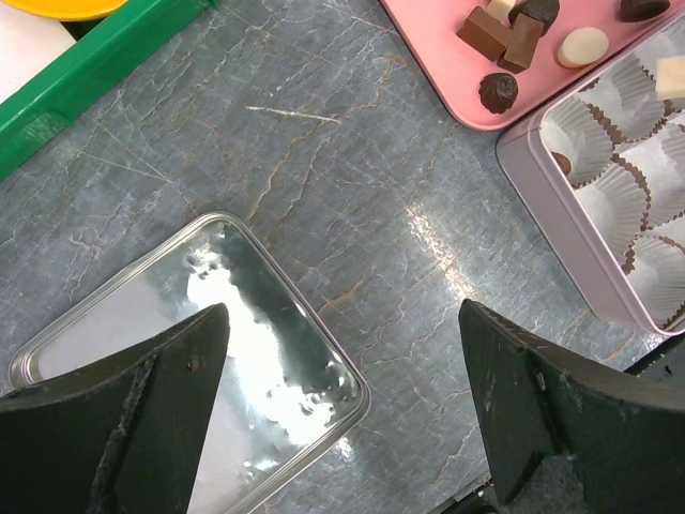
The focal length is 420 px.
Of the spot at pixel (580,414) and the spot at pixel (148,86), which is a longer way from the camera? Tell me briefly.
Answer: I think the spot at pixel (148,86).
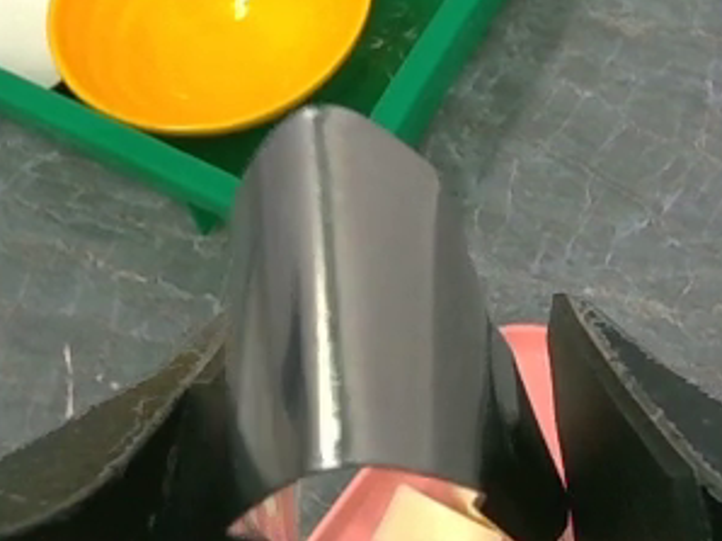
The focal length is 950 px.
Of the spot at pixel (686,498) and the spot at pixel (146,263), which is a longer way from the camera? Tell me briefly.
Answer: I think the spot at pixel (146,263).
